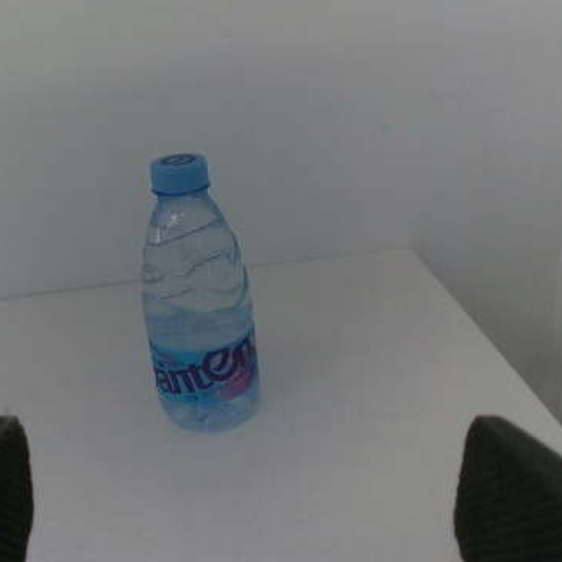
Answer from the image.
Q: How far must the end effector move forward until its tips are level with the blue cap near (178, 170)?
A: 27.1 cm.
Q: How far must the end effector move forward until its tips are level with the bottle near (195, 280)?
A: 26.7 cm.
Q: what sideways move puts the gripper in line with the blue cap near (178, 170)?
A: Left 2.3 cm.
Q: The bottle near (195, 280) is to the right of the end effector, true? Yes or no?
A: No.
